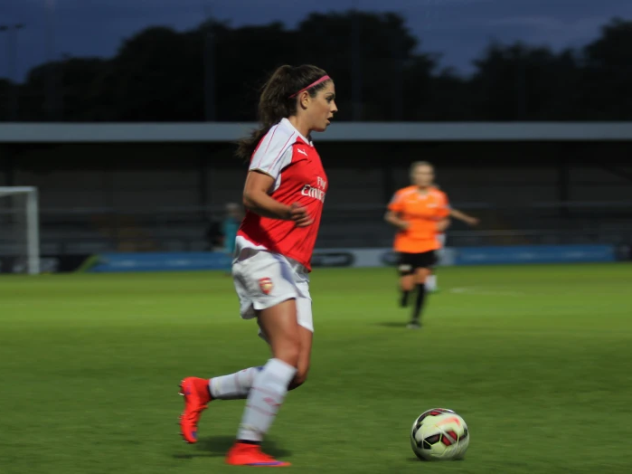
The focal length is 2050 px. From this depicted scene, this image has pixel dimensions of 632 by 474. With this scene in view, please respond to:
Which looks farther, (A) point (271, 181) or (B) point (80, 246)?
(B) point (80, 246)

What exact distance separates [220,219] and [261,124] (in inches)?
2725

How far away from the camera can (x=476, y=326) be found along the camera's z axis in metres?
24.5

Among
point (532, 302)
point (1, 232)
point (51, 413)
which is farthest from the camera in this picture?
point (1, 232)

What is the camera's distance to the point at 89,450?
420 inches

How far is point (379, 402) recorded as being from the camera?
1370 centimetres

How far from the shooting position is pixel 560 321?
25629 mm

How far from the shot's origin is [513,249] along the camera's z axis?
66.8 metres

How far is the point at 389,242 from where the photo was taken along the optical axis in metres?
76.6

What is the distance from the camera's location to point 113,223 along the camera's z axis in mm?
76865

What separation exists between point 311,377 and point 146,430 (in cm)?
438

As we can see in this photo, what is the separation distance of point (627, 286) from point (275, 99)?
31368mm

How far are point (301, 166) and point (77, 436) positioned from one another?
2601 millimetres

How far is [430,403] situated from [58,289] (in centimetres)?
3086

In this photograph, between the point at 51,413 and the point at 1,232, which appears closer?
the point at 51,413

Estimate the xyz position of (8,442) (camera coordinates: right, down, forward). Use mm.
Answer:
(-1666, 1115, 11123)

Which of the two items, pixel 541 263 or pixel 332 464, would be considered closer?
pixel 332 464

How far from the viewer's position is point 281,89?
992 cm

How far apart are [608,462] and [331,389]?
5077 millimetres

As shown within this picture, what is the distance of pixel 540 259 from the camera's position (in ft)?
218

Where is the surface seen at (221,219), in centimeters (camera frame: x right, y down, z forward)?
(-366, -68, 7906)

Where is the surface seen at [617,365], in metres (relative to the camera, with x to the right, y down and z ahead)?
(2.51, 1.07, 17.11)

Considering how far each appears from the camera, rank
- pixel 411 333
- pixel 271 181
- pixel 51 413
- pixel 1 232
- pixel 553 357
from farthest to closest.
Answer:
pixel 1 232, pixel 411 333, pixel 553 357, pixel 51 413, pixel 271 181
